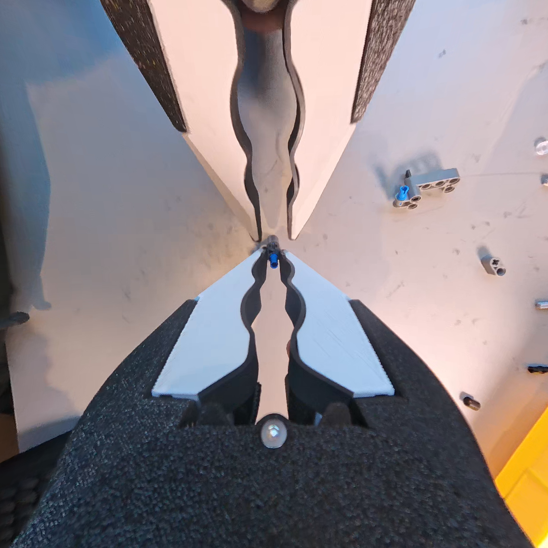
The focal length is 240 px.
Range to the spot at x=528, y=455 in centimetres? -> 17.9 centimeters
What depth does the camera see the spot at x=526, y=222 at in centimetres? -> 17.0 centimeters
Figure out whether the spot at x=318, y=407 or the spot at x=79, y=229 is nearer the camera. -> the spot at x=318, y=407
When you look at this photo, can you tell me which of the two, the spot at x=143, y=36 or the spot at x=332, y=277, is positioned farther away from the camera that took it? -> the spot at x=332, y=277
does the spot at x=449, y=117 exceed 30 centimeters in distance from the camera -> nope
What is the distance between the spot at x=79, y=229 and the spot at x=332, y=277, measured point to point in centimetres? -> 19.3 centimeters
